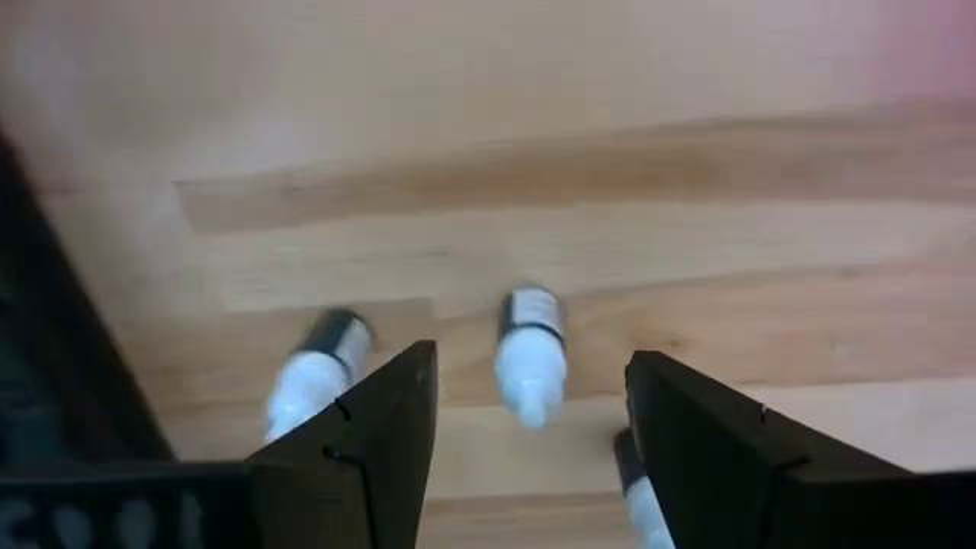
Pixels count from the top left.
1. What distance is the small whitish-capped bottle at pixel (x=531, y=354) from the robot's fingertips?
A: 2.8 cm B: 1.4 cm
B: 1.4 cm
